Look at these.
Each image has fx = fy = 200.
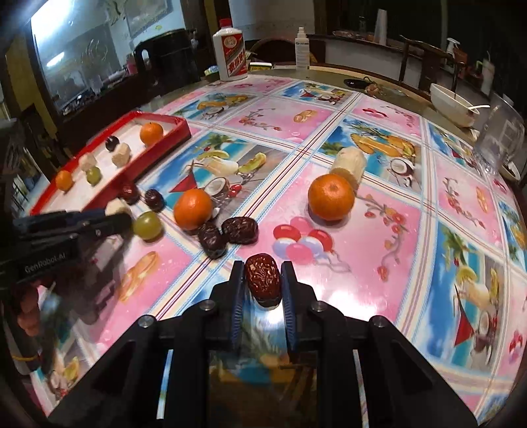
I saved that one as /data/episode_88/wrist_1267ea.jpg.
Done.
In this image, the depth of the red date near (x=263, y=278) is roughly 4 in.
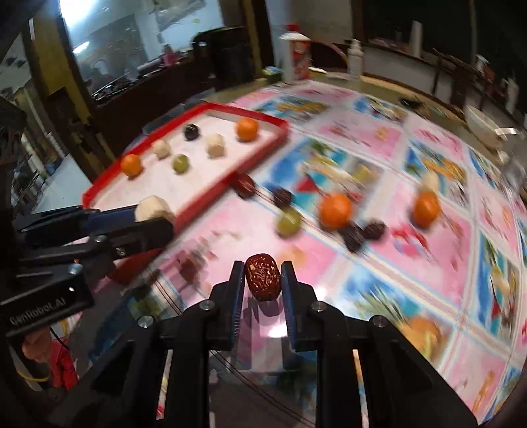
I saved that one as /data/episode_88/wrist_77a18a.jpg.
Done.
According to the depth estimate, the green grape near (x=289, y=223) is 7 in from the camera.
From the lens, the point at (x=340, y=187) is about 9 in away.
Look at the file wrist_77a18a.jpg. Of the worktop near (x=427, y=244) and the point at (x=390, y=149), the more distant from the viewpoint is the point at (x=390, y=149).
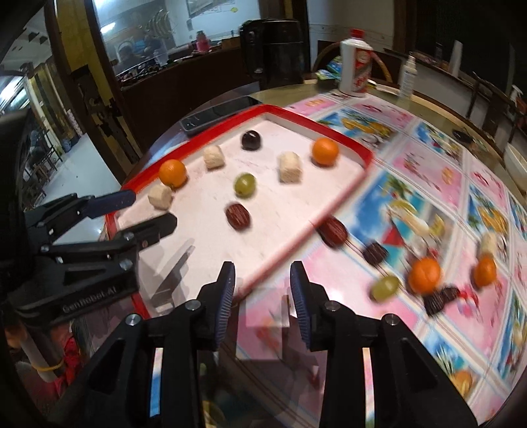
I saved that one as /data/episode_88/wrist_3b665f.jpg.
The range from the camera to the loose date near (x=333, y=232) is 7 in.
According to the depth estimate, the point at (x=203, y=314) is 3 in from the camera.
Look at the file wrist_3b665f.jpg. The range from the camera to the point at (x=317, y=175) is 9 in.
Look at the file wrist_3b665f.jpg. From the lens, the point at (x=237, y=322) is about 6 in away.
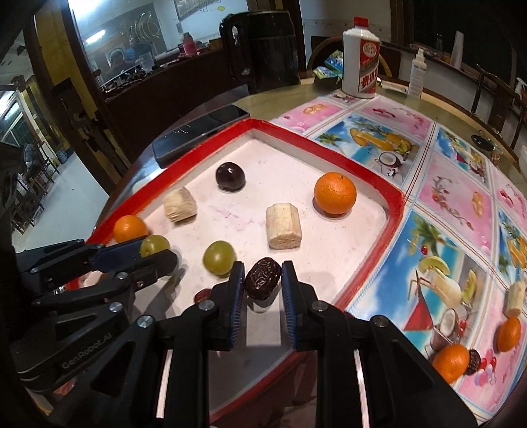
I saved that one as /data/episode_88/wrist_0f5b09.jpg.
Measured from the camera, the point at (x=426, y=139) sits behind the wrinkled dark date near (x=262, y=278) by 5 in.
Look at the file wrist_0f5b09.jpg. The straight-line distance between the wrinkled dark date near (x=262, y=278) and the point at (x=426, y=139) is 13 in.
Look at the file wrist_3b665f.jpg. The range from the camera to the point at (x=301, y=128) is 11 in.
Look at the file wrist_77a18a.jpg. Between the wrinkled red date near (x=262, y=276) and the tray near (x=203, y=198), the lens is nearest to the wrinkled red date.
